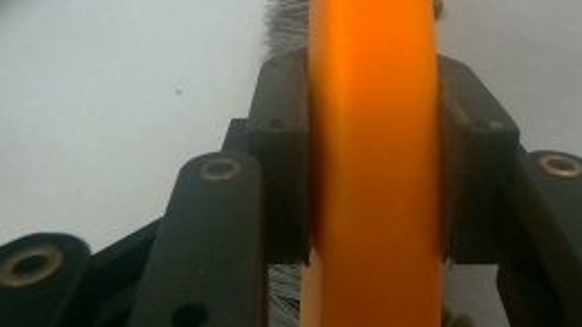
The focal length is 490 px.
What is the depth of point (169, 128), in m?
0.16
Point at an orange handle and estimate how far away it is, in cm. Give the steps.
Position in the image: (370, 285)
Endpoints: (312, 98), (435, 98)
Span in the image = 435 - 312 = 123 px
Real span ≈ 2.1 cm
Distance = focal length · real span / span in the image = 490 · 2.1 / 123 = 8.4 cm
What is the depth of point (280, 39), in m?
0.16
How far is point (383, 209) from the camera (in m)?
0.08
